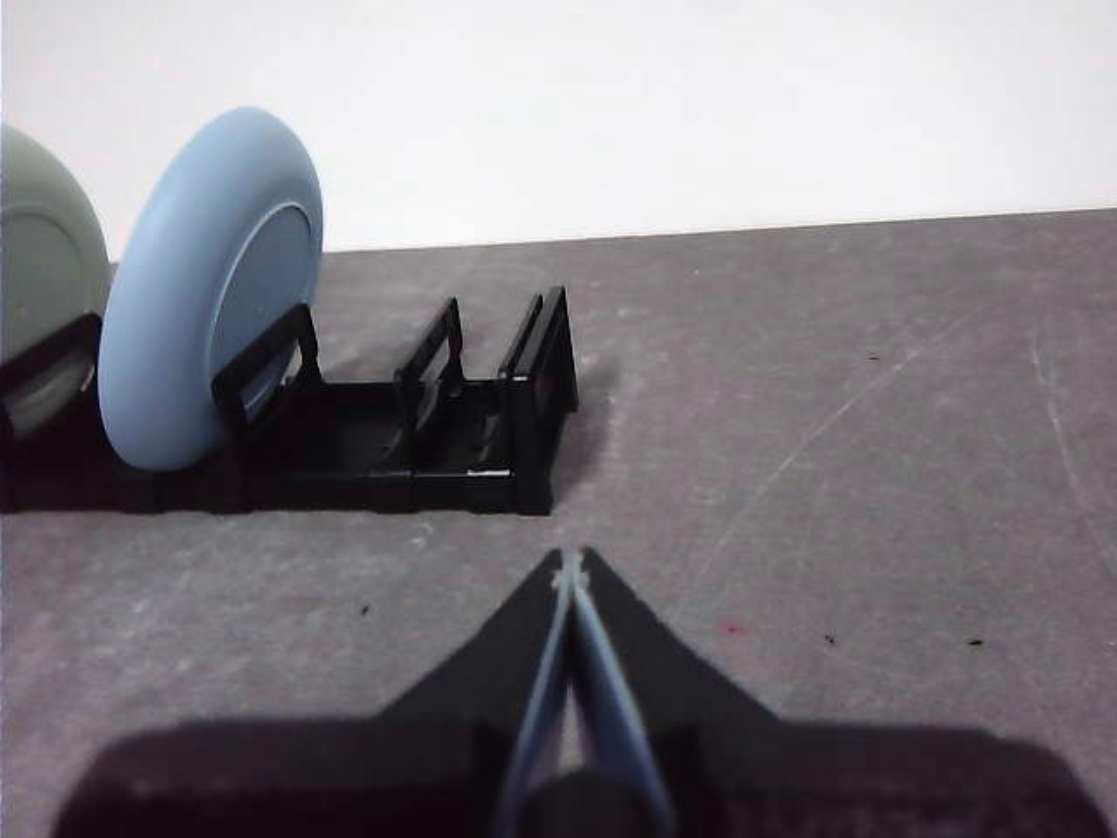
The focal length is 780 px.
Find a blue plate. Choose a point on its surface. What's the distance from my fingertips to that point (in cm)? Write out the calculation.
Where the fingertips would meet: pixel (572, 568), depth ~ 13.4 cm
Blue plate: pixel (222, 254), depth ~ 36.0 cm
Forward = object depth - fingertip depth = 36.0 - 13.4 = 22.6 cm
Right of the fingertips ~ -15.9 cm
Down from the fingertips ~ -10.0 cm
Straight-line distance = sqrt(forward**2 + right**2 + down**2) = sqrt(22.6**2 + (-15.9)**2 + (-10.0)**2) = 29.4 cm
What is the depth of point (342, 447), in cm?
45.9
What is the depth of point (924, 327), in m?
0.539
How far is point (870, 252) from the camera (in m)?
0.677
